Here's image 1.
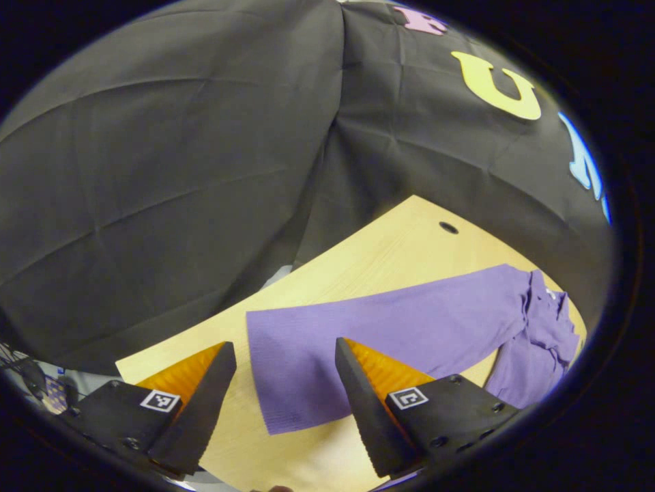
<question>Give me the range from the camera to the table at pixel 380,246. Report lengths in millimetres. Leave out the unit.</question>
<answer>364</answer>
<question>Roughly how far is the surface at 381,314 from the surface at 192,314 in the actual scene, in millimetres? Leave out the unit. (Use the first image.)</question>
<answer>805</answer>
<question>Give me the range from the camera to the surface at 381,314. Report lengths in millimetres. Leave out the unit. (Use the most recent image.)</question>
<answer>239</answer>
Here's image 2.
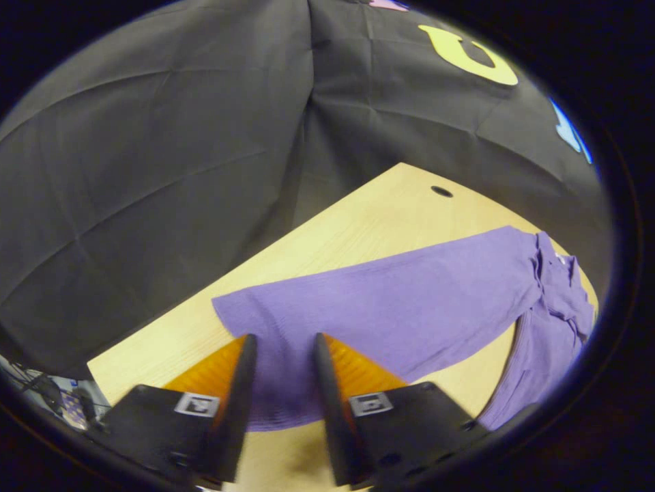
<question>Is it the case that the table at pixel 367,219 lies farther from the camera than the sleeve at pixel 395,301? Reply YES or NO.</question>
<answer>YES</answer>
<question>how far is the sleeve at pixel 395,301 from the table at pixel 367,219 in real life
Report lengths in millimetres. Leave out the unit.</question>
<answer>156</answer>
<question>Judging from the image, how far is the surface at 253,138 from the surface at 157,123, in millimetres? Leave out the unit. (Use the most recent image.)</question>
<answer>336</answer>
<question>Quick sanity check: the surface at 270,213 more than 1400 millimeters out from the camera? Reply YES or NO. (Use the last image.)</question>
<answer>NO</answer>
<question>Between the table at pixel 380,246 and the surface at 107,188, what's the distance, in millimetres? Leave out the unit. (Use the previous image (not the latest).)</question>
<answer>656</answer>
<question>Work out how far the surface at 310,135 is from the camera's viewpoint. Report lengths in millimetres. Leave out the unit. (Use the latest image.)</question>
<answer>811</answer>
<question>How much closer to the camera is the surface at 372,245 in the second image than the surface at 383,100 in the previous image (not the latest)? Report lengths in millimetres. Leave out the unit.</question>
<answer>394</answer>
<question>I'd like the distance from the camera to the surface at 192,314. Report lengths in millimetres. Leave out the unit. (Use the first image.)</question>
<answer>720</answer>
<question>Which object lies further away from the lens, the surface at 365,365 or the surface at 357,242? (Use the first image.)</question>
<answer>surface at 357,242</answer>
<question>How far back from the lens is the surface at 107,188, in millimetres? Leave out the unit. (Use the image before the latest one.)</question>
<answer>316</answer>
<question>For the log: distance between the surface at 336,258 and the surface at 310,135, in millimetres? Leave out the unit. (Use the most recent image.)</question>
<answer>792</answer>
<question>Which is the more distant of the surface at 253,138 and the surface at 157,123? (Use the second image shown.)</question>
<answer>surface at 253,138</answer>
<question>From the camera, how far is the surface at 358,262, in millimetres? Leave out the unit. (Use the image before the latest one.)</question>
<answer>316</answer>
